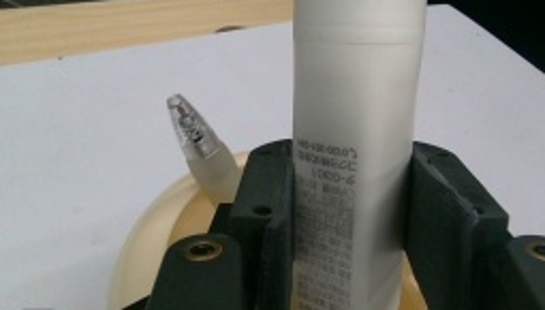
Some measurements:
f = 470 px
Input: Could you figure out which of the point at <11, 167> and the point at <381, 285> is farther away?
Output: Probably the point at <11, 167>.
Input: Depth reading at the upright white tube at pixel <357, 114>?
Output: Approximately 9.1 cm.
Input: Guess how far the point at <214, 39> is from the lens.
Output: Roughly 36.0 cm from the viewpoint.
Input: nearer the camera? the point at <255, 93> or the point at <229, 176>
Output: The nearer one is the point at <229, 176>.
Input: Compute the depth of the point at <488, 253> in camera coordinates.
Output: It's 7.6 cm away.
